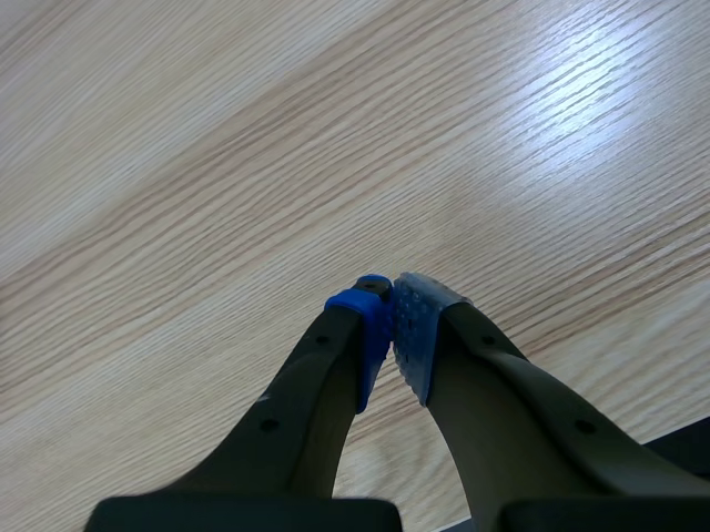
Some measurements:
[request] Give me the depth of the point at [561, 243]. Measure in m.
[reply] 0.152 m
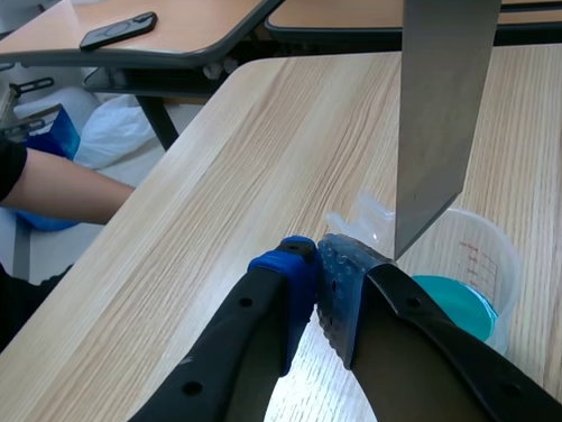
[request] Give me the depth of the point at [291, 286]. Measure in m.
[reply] 0.096 m
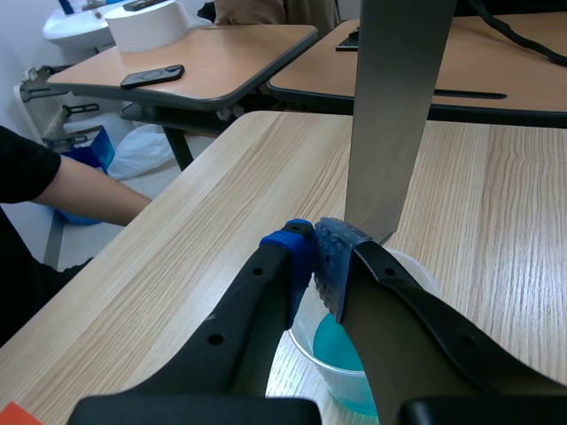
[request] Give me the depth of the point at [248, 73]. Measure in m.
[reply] 0.812 m
